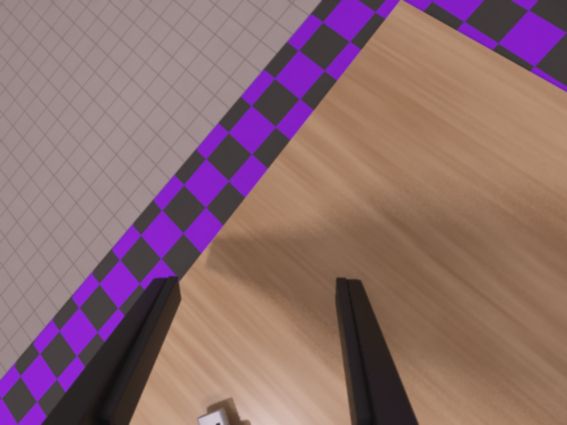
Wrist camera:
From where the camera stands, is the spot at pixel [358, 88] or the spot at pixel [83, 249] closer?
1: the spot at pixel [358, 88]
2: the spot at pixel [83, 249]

1: the spot at pixel [358, 88]

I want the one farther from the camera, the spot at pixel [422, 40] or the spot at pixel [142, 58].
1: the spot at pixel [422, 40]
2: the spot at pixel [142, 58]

2: the spot at pixel [142, 58]

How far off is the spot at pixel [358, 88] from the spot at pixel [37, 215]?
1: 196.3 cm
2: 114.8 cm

2: 114.8 cm

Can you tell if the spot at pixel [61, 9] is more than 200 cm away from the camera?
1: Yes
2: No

2: No

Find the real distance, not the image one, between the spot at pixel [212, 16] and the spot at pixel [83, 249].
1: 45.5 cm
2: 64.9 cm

2: 64.9 cm

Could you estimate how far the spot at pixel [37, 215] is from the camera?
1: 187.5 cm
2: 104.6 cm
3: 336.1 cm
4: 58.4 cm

2: 104.6 cm

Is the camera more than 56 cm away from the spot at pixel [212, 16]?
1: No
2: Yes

2: Yes

